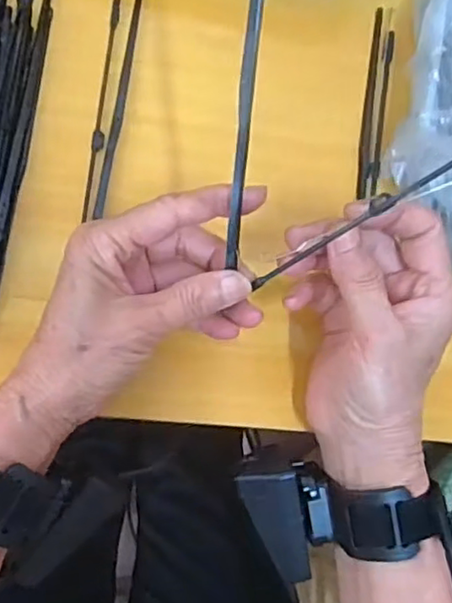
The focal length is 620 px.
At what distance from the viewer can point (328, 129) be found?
390mm

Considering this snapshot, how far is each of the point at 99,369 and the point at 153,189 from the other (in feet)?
0.415

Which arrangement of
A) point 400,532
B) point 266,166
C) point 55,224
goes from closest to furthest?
point 400,532
point 55,224
point 266,166

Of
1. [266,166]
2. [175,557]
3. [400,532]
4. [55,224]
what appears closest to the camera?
[400,532]

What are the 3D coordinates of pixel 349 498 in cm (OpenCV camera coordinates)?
(6.0, 9.7, 30.5)

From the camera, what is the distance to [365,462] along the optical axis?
30.1 cm

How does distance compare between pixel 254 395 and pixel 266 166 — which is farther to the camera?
pixel 266 166

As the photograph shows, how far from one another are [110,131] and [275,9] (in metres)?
0.137

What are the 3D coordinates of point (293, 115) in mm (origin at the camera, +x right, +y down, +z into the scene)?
(38, -109, 391)

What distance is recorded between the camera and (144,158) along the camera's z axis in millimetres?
352

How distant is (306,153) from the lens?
0.383m

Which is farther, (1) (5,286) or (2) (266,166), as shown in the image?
(2) (266,166)

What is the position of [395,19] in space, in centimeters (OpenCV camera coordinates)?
(10.0, -16.9, 41.3)

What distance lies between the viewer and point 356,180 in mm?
383

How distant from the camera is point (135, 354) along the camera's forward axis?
10.62 inches

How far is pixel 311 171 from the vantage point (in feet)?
1.244

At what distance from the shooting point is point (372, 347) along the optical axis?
0.287 meters

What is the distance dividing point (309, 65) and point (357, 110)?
0.135ft

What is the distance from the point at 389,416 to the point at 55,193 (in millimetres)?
203

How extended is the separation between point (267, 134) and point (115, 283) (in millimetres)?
158

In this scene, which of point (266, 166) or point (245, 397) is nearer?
point (245, 397)

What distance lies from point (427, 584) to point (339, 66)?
0.296 m

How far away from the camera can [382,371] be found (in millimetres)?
288
